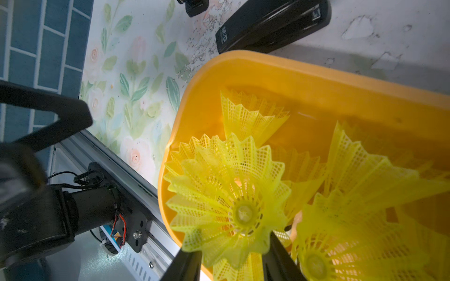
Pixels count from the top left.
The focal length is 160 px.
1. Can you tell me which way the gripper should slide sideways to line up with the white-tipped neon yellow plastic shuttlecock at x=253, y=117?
Right
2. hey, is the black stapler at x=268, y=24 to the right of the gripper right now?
Yes
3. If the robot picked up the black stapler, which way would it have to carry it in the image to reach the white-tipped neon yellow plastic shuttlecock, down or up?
Down
